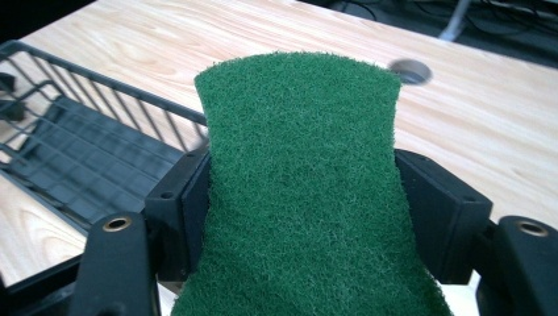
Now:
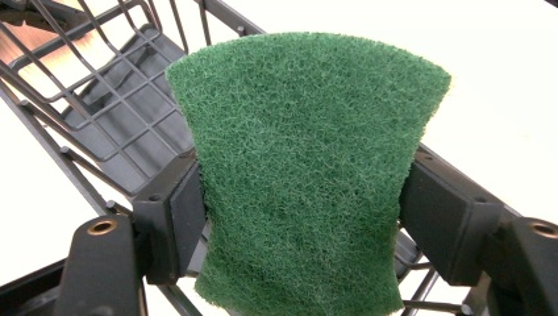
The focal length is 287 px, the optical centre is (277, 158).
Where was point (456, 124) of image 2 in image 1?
hidden
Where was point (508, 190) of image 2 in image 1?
hidden
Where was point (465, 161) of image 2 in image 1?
hidden
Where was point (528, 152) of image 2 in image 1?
hidden
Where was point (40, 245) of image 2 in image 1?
out of view
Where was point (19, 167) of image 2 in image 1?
out of view
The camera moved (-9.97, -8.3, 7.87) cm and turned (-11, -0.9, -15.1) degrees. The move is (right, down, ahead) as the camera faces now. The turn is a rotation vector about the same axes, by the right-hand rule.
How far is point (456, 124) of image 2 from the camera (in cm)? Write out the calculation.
In image 1: hidden, so can't triangulate
Depth ≈ 23.1 cm
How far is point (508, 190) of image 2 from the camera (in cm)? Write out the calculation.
In image 1: hidden, so can't triangulate
Depth ≈ 20.9 cm
